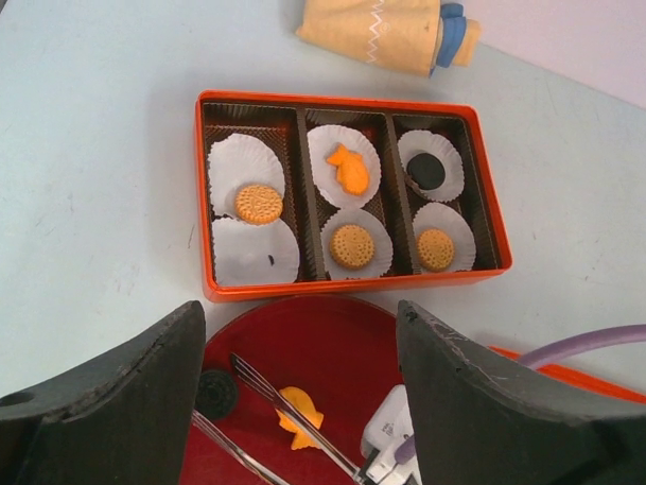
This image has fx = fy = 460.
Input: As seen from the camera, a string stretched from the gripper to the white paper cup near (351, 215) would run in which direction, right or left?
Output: right
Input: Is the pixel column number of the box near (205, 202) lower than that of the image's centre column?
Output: yes
